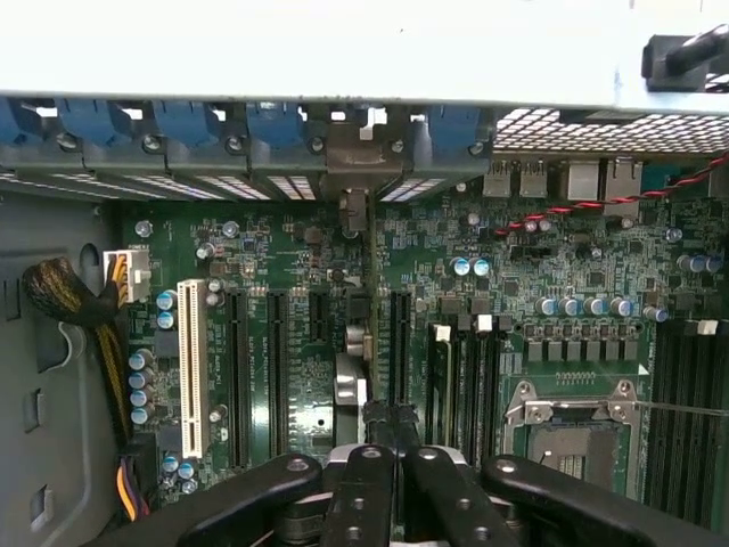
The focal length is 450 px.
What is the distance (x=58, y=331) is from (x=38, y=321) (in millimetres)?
11

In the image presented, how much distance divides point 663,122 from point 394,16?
0.12 metres

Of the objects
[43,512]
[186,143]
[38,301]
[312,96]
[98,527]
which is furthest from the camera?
[98,527]

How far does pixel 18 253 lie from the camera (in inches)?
6.17

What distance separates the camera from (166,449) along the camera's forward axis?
0.23 meters

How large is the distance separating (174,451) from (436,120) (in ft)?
0.68

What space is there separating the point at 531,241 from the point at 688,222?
0.289 ft

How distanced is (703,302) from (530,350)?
0.10 m

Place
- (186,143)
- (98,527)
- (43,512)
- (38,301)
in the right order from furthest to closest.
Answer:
(98,527) > (43,512) > (38,301) > (186,143)

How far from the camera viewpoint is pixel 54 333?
175 mm

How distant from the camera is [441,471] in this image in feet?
0.32

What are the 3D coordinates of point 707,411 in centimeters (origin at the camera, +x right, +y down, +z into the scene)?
(17.2, 6.6, 22.2)

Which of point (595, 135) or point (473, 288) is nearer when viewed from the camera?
point (595, 135)

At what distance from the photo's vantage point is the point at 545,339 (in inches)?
9.33

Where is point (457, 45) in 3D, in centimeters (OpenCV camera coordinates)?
(1.5, -3.9, 7.3)

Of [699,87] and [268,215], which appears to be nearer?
[699,87]

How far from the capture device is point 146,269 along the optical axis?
0.21 meters

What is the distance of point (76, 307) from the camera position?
15.6 cm

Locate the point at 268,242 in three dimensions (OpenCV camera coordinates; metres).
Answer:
(-0.047, -0.018, 0.224)

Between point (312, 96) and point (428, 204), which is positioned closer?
point (312, 96)

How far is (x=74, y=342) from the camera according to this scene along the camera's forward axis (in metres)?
0.18

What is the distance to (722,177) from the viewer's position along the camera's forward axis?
0.694ft

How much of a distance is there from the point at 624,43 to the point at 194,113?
0.09 metres
